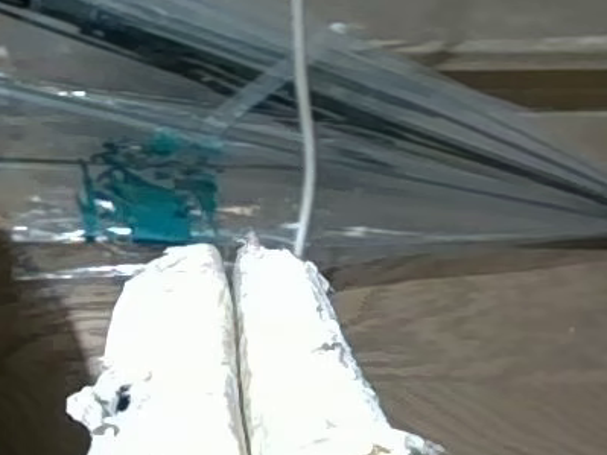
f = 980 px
Find how much deeper point column 166, row 66 is than point column 247, row 387 in this image. Use meters.
0.547

Which object lies further away from the lens, point column 492, row 294 or point column 192, row 87?
point column 492, row 294

Taking depth into account, what's the distance between point column 192, row 87 and point column 166, row 66 in meters?
0.026

What's the as-the-crow-flies distance from point column 492, row 294 to point column 382, row 130 in meters?
0.174

need distance point column 376, row 247 to point column 382, row 327
Use meters.
0.062

